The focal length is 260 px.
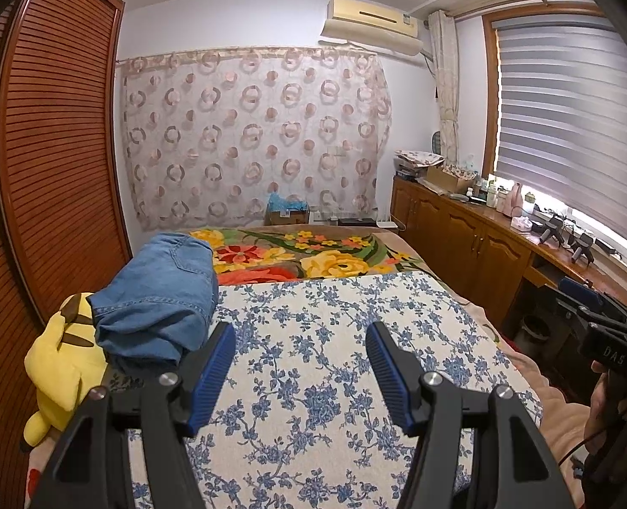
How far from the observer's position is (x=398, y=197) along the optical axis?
2.33m

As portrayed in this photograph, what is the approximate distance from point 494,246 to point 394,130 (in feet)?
4.66

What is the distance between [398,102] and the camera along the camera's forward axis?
2.01 meters

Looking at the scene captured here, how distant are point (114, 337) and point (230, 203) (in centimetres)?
197.4

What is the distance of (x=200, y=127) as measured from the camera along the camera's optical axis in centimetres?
175.3

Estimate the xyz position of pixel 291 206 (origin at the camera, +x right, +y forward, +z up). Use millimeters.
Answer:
(-178, 2121, 398)

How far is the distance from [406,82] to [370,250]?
69.42 inches

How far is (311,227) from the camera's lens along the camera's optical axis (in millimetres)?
1629

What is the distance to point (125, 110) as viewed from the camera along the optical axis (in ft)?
4.84

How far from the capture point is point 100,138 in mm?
788

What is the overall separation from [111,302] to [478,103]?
2.46m

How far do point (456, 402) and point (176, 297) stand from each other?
352 millimetres

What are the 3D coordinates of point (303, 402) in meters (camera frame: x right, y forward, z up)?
(-0.011, 0.304, -0.194)

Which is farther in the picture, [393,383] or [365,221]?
[365,221]

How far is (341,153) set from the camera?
6.899 ft

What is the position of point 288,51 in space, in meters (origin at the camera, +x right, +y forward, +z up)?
(-0.181, 1.631, 1.645)

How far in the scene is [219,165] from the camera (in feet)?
6.34

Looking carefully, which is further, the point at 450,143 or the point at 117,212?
the point at 450,143

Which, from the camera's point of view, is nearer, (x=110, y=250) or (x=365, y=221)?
(x=110, y=250)

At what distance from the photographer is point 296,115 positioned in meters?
1.91

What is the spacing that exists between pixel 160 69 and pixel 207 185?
44.38 inches

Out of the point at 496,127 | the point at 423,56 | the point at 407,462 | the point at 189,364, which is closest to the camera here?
the point at 189,364

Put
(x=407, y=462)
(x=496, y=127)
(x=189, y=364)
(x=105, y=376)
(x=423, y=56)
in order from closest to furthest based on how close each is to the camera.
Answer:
1. (x=189, y=364)
2. (x=407, y=462)
3. (x=105, y=376)
4. (x=496, y=127)
5. (x=423, y=56)
